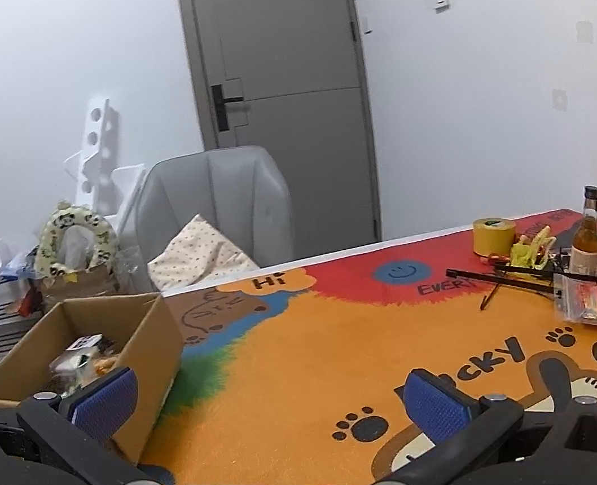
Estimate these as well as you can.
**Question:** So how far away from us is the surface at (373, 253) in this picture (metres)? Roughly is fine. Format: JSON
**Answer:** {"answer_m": 0.8}

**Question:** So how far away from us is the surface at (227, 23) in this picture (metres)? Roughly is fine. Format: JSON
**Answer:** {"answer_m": 1.9}

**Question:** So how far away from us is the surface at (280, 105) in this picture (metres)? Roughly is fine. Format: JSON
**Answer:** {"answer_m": 2.1}

